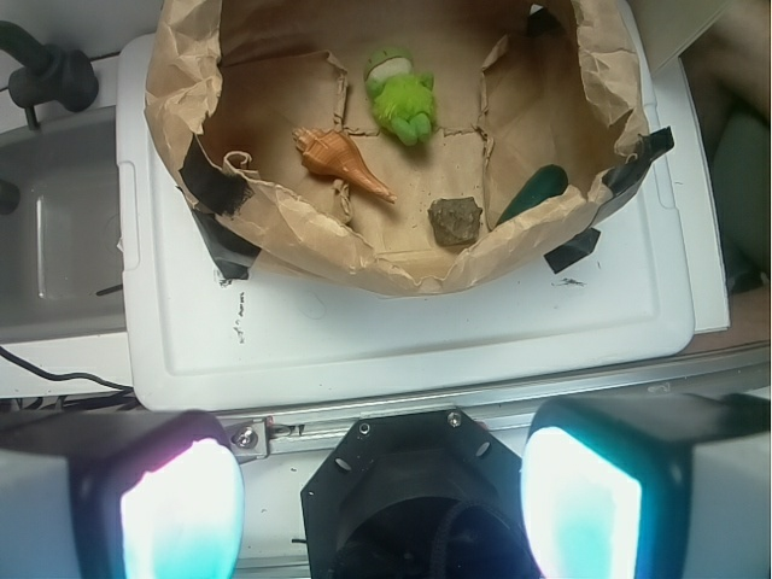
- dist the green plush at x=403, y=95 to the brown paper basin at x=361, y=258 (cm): 15.9
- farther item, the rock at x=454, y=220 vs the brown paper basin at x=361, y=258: rock
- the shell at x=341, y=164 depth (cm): 26.3
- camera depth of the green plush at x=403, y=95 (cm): 26.4
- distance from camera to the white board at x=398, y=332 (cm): 28.5
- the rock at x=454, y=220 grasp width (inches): 1.3
